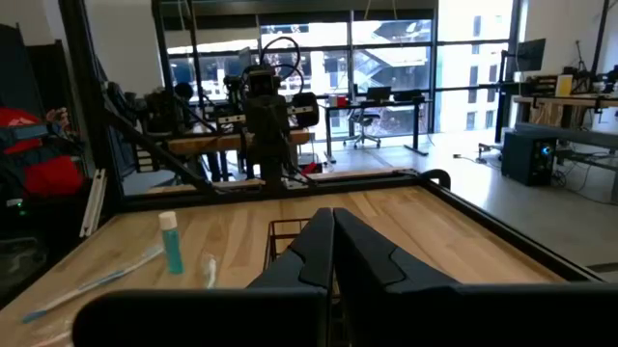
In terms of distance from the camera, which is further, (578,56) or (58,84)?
(578,56)

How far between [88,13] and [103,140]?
0.253m

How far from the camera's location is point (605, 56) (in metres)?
3.156

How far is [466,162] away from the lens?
3.685m

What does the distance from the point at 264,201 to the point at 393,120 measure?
400.7 centimetres

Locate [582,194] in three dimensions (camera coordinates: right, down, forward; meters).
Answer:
(2.354, 0.199, 2.647)

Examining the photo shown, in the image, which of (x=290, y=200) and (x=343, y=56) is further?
(x=343, y=56)

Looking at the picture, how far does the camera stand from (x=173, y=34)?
360.5 centimetres

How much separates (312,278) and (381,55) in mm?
4707

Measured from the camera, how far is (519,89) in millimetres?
3434

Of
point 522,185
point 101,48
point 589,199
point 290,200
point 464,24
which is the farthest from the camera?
point 464,24

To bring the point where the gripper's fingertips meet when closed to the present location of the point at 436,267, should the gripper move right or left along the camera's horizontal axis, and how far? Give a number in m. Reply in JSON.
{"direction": "right", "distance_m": 0.172}

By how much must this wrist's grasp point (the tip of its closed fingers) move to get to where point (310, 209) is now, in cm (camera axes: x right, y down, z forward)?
(-0.3, 6.3, 55.7)

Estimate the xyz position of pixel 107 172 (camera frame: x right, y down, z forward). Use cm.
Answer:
(-43.1, 0.2, 67.4)

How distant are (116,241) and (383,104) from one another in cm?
378.4

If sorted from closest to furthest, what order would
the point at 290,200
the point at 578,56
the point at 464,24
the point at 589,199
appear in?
the point at 290,200 < the point at 589,199 < the point at 578,56 < the point at 464,24

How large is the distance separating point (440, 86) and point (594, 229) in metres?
2.960

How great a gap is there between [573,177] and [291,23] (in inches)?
139.14

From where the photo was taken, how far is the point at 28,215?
0.700 meters

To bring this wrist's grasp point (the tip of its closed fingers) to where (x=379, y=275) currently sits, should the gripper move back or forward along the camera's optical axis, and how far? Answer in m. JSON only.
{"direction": "back", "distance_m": 0.046}

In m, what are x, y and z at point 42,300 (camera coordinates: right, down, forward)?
(-0.351, 0.172, 0.412)

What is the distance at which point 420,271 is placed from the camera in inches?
2.51

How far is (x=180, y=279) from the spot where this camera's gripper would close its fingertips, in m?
0.409

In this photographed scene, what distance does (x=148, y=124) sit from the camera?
76.12 inches

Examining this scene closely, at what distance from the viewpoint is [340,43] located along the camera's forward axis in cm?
422.1

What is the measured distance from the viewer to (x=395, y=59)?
14.402ft

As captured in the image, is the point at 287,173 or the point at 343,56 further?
the point at 343,56
